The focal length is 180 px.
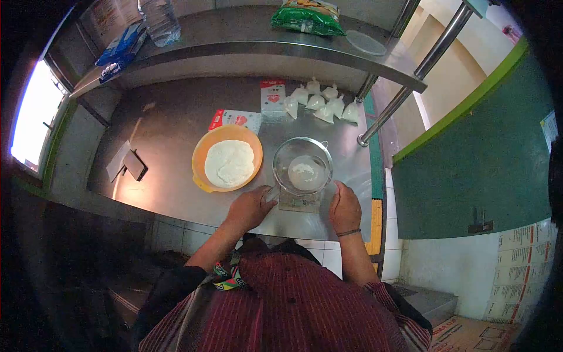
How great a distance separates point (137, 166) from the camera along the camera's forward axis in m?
0.578

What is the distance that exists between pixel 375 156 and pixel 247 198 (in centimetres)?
151.4

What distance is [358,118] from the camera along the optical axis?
0.725 metres

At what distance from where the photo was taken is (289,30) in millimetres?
321

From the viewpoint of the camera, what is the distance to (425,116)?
121.0 centimetres

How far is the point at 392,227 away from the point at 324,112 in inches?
49.62

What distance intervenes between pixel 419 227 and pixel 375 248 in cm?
43.1

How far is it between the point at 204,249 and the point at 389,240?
152.1cm

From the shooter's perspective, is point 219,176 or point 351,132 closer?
point 219,176

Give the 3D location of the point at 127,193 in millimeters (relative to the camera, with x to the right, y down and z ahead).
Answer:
(-696, 52, 549)

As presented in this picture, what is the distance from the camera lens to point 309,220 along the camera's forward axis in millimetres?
596

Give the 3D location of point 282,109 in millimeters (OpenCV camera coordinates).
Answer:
(-22, -291, 695)

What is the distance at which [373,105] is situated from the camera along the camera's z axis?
6.048ft

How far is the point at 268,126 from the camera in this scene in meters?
0.676

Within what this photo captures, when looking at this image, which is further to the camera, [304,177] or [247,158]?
[247,158]

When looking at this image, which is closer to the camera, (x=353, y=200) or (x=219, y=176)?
(x=353, y=200)

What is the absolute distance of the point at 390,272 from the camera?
3.988 ft

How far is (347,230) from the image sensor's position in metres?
0.416

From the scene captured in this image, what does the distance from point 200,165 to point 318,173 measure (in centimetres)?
38.0

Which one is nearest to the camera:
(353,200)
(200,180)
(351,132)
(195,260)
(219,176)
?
(195,260)

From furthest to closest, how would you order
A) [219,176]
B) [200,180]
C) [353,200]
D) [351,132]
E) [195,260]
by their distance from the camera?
[351,132], [219,176], [200,180], [353,200], [195,260]

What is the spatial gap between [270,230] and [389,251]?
4.204 feet

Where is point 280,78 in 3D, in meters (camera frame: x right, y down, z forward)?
(-0.032, -0.469, 0.730)
